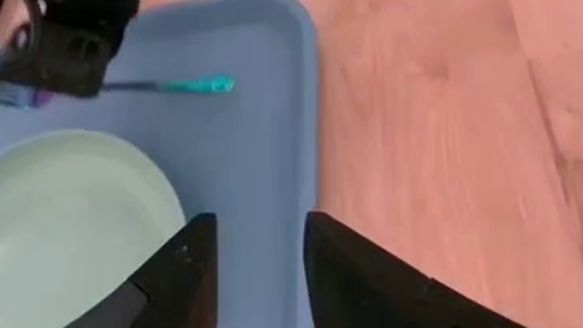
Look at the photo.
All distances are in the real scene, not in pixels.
Any idea how far the point at (117, 266) is from the point at (21, 29)?
Answer: The point at (117, 266) and the point at (21, 29) are 17.5 centimetres apart.
Any idea how far the point at (207, 175) is from the point at (395, 308)?
Answer: The point at (207, 175) and the point at (395, 308) are 31.3 centimetres apart.
Any idea how far the point at (449, 61) is from the point at (54, 16)?
Answer: The point at (449, 61) and the point at (54, 16) are 25.7 centimetres apart.
How much farther than the point at (395, 308) is the point at (449, 61) from the camera?
Answer: Along the optical axis, the point at (449, 61) is offset behind the point at (395, 308) by 29.8 centimetres.
What depth would a depth sensor at the camera report for the point at (94, 295)?
Answer: Relative to the camera, the point at (94, 295) sits at a depth of 34.9 centimetres.
